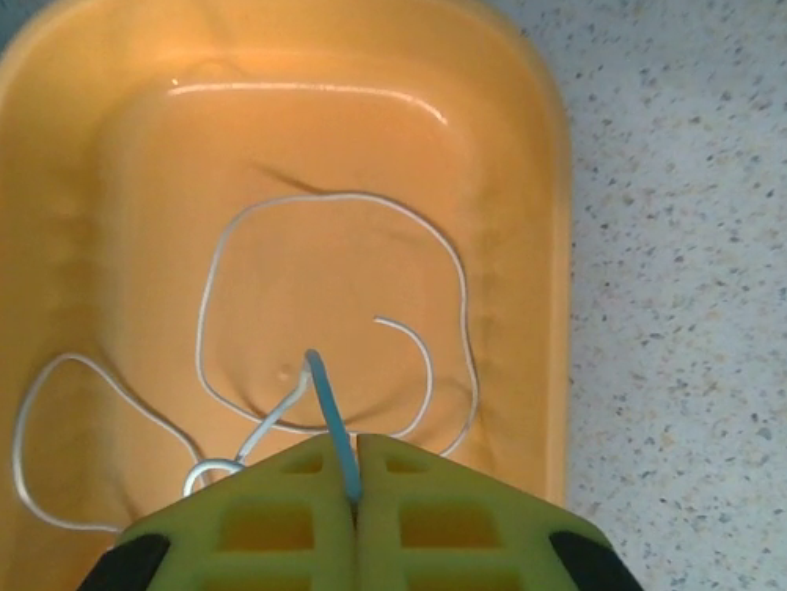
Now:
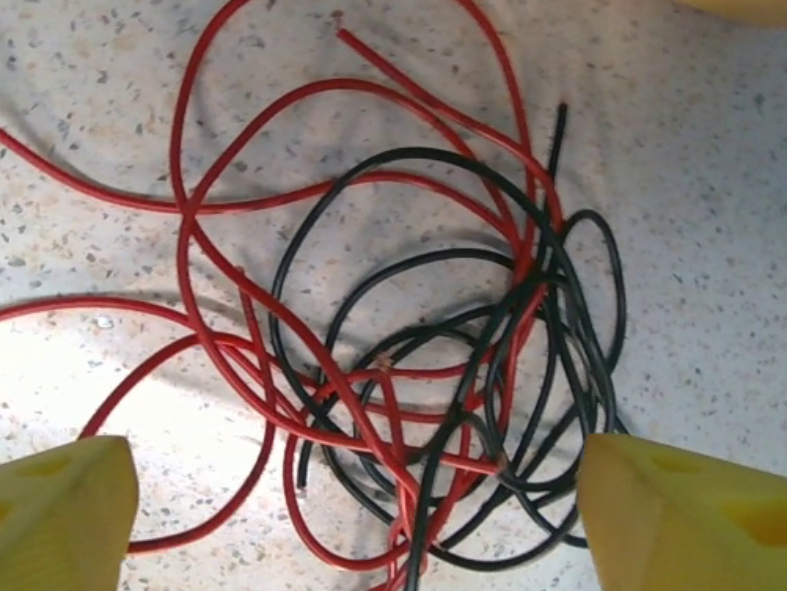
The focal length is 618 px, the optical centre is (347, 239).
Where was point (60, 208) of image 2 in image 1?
out of view
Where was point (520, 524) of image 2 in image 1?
out of view
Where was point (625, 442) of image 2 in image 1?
on the gripper
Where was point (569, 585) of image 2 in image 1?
out of view
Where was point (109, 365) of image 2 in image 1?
out of view
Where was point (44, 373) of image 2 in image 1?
out of view
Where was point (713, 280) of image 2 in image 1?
out of view
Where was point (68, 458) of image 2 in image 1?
on the gripper
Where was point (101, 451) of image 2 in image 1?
on the gripper
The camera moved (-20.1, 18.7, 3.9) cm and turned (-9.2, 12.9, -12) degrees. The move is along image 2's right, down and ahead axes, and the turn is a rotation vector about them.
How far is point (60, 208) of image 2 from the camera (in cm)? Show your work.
Match in image 1: out of view, so can't triangulate
Estimated depth ≈ 17.7 cm
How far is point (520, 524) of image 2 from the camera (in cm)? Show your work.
Match in image 1: out of view, so can't triangulate
Estimated depth ≈ 22.4 cm
